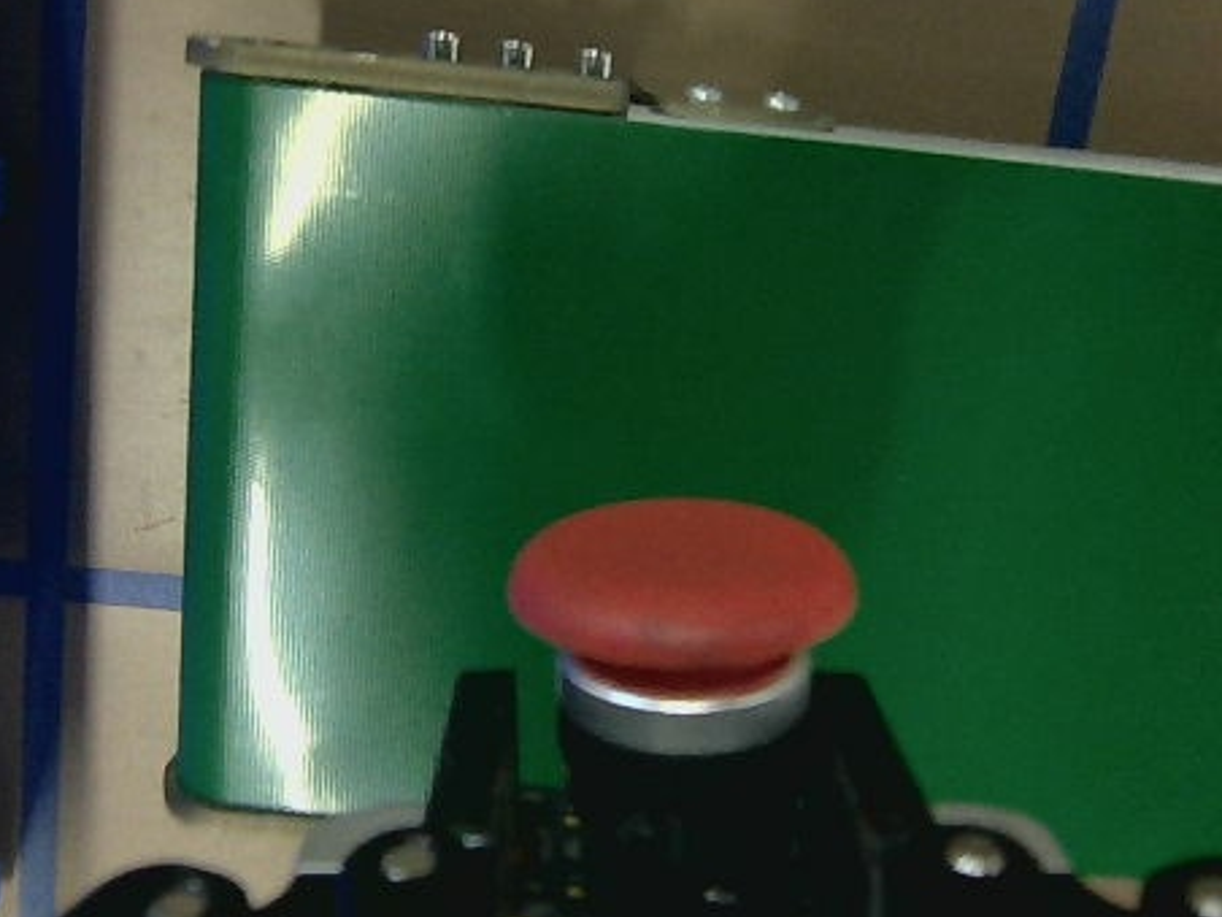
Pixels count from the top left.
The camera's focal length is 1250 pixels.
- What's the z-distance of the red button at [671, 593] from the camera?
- 13.0 centimeters
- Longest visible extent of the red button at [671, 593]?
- 3.7 centimeters
